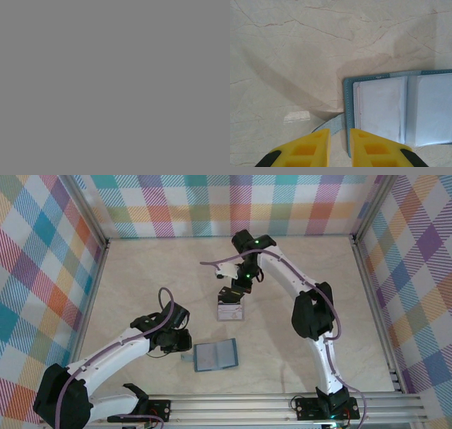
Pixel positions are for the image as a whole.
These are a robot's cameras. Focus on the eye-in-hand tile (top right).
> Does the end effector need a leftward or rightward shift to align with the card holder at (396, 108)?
right
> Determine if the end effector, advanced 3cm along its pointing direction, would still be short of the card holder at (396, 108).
Yes
